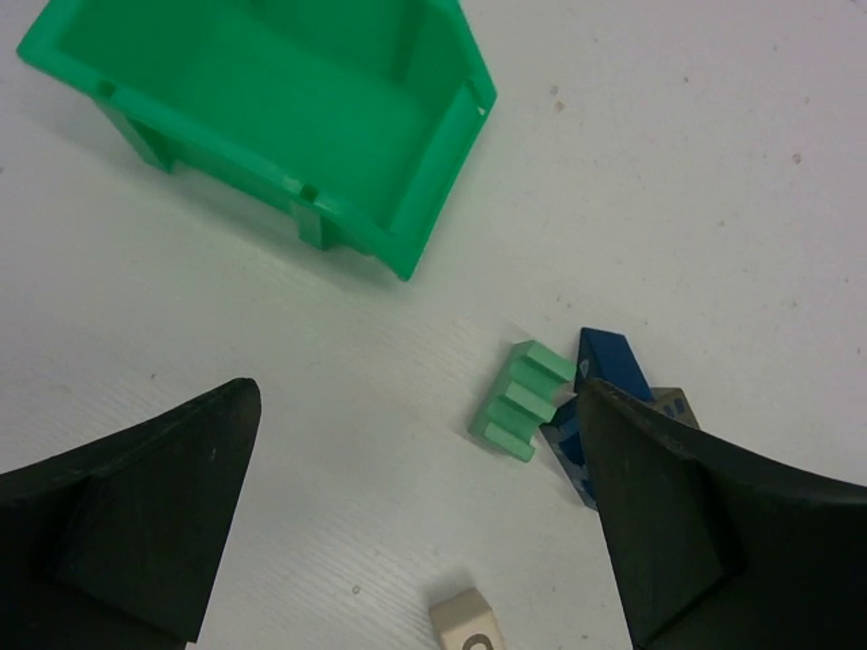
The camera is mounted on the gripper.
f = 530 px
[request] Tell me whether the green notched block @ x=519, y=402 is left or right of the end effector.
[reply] Right.
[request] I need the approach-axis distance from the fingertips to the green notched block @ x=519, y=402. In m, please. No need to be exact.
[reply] 0.08 m.
